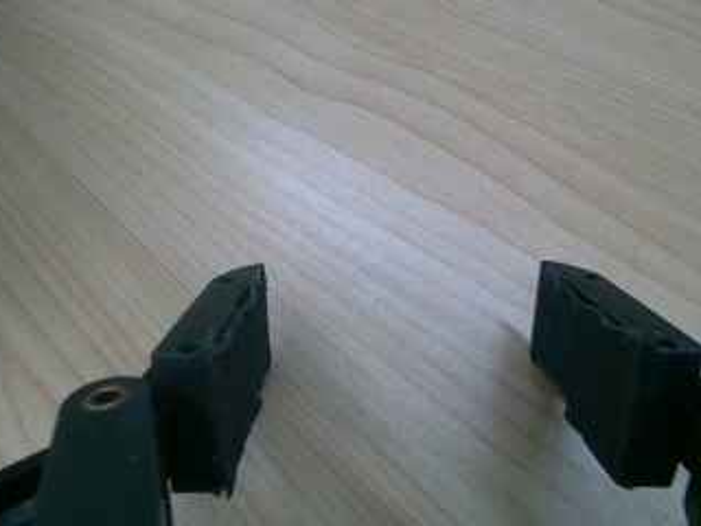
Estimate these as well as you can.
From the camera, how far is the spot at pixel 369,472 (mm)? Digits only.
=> 96
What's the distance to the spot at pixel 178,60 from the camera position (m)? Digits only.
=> 0.164
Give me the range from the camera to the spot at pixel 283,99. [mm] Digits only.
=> 153
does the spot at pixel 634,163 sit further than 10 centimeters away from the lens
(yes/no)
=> yes
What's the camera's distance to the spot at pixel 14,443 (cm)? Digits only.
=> 10.2
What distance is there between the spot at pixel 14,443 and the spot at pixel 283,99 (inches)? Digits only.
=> 4.5
